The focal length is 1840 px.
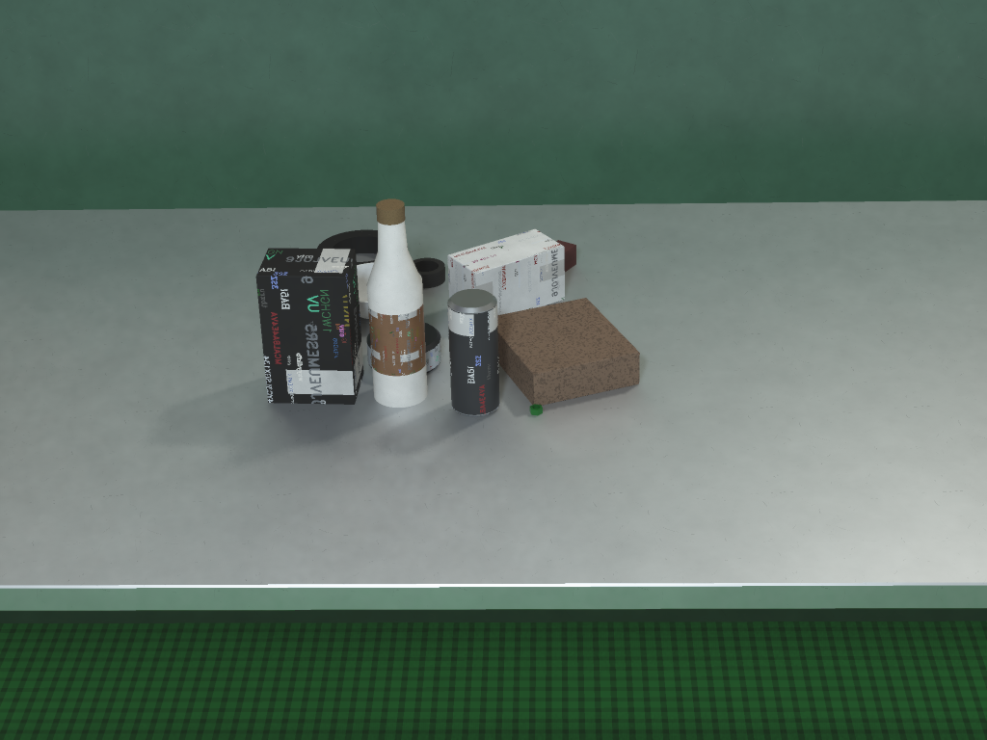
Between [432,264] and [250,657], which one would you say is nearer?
[432,264]

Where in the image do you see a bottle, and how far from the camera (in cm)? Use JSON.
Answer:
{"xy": [396, 314], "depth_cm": 197.2}

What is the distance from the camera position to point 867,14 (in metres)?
2.521

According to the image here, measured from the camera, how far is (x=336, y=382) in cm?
202.3

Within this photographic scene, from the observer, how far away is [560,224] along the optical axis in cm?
244.2

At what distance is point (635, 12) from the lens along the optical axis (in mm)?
2528

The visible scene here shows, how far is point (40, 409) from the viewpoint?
204.5 cm

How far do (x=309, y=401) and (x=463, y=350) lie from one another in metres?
0.195

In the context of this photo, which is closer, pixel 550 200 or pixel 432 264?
pixel 432 264

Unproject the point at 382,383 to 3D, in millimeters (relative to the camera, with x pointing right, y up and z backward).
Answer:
(-122, -14, -2020)

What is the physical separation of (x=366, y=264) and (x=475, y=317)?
1.158ft

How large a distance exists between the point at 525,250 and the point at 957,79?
2.467 feet

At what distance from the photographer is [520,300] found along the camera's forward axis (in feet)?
7.245

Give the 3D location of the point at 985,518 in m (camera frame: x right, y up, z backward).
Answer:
(0.485, -0.147, -1.811)

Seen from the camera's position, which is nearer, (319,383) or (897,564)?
(897,564)

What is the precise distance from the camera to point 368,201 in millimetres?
2678

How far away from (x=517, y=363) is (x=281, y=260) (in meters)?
0.284

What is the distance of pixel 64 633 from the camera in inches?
119.81
